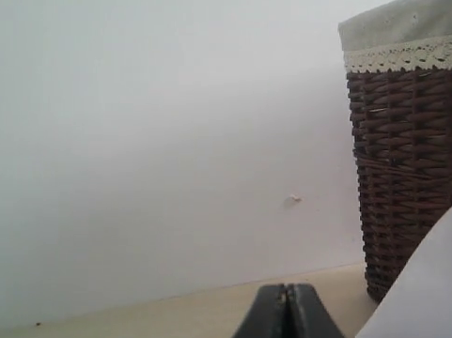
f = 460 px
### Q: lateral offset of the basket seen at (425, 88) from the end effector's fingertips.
Right by 13.4 cm

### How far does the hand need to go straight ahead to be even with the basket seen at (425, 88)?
Approx. 34.7 cm

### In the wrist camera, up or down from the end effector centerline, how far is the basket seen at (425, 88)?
Up by 1.2 cm

